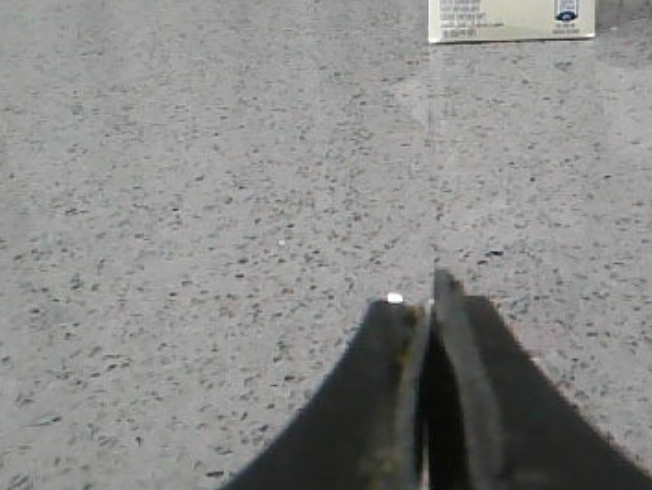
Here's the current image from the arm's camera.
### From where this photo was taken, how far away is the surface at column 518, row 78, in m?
0.354 m.

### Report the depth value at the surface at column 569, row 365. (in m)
0.214 m.

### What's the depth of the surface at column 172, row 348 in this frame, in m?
0.236 m.

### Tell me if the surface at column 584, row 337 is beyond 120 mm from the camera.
Yes.

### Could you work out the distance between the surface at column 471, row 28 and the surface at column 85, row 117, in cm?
16.3 cm.

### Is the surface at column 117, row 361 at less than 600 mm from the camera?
Yes.

